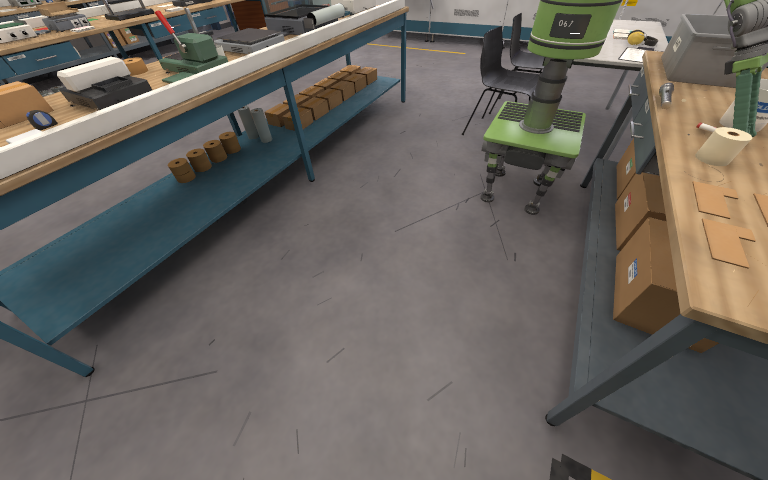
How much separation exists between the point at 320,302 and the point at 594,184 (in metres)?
1.811

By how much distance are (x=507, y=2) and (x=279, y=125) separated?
4.094 metres

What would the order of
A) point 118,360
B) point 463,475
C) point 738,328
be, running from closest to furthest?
point 738,328 < point 463,475 < point 118,360

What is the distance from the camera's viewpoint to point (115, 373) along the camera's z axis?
4.594 feet

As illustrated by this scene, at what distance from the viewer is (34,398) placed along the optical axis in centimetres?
133.7

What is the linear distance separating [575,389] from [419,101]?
3.219 metres

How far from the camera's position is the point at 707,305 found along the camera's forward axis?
1.845 feet

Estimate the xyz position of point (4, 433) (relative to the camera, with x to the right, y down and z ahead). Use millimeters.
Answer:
(-1599, 815, 1245)

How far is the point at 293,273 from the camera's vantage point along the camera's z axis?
5.806 feet

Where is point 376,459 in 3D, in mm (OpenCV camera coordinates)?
(-29, 841, 1132)

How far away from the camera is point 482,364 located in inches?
53.55

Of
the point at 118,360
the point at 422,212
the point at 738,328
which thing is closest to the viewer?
the point at 738,328

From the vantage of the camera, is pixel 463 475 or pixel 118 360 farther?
pixel 118 360

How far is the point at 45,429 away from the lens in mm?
1249

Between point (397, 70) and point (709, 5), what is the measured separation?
373.8 centimetres

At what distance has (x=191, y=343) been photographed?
1489 millimetres

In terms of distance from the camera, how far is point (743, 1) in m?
0.807

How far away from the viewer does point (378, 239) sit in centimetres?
193.5

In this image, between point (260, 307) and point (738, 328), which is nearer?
point (738, 328)

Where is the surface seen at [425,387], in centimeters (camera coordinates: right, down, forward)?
(18.3, 65.0, 130.2)

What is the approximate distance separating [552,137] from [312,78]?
352.6 centimetres

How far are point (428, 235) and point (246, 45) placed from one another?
1.639m
